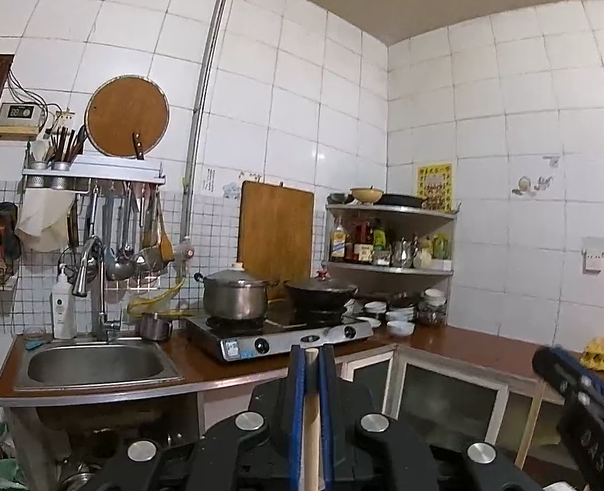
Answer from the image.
Query: Could you work out the distance between the spot at pixel (256, 189) and the spot at pixel (128, 131), in meters? A rough figure will do.
Result: 0.7
Query: How far do you reckon the spot at pixel (576, 319) is from the spot at pixel (356, 119), in meters? A rough figure will do.
Result: 1.7
Query: What depth does the camera see the spot at pixel (40, 417) at, in meters? A rough figure will do.
Result: 0.7
Query: Say the depth of the spot at pixel (256, 189). Give it in meters. A rough figure will do.
Result: 1.6
